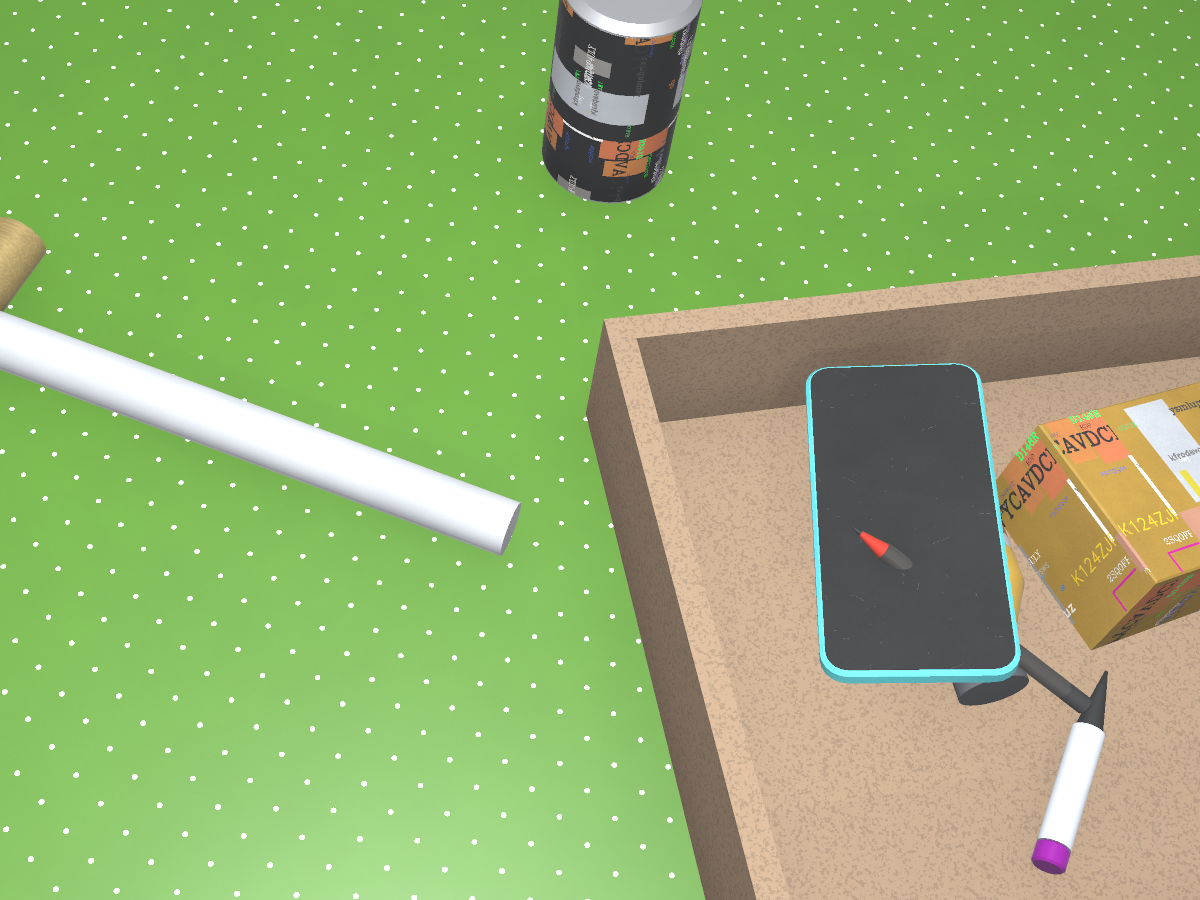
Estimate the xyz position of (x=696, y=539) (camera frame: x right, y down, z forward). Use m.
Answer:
(0.043, 0.040, 0.691)

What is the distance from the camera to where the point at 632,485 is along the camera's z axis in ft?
2.118

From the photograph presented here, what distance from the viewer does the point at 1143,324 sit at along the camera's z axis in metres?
0.740

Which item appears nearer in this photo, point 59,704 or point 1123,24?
point 59,704

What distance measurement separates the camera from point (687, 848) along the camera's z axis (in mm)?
619

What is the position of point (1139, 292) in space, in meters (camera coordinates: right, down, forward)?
(0.251, -0.073, 0.713)

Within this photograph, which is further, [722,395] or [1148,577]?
[722,395]

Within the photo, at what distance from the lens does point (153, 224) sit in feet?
2.471

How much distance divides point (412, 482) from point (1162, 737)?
34.4 centimetres

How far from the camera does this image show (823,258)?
2.592 feet

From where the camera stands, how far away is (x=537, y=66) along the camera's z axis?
839 millimetres

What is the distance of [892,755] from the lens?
647 mm

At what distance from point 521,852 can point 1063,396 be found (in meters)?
0.352

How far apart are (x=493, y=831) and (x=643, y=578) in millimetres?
120

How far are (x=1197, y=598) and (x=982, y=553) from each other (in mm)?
97

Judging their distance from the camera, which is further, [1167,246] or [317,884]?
[1167,246]

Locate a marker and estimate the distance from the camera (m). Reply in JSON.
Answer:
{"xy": [1071, 786], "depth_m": 0.632}

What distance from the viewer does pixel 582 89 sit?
727mm
